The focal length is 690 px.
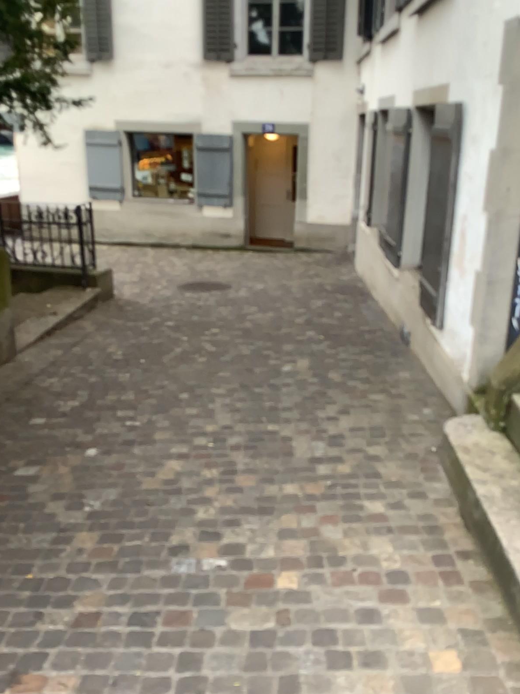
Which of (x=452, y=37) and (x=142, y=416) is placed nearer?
(x=142, y=416)

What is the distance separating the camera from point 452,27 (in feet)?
15.2

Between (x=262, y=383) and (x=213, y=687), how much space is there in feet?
9.52

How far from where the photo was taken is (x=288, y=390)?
4.70m

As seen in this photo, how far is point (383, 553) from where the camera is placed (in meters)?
2.72

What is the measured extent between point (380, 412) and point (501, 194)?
1461 millimetres

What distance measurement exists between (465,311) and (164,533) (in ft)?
7.10

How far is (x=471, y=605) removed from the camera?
2390 mm

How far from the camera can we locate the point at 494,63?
3.50m

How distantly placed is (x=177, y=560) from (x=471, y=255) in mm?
2411

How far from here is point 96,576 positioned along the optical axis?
8.64 feet

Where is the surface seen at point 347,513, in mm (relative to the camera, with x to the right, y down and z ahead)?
(384, 729, 3032)

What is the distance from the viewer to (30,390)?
4886mm

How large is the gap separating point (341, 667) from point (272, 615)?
33 cm

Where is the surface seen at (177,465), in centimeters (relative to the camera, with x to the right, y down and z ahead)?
(-43, 61, 361)

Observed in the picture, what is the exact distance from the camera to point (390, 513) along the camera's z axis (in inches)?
119

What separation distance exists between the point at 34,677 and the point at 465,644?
1337 mm

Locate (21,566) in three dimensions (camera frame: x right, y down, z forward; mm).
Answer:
(-927, 850, 2713)

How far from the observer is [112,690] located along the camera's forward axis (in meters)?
2.06
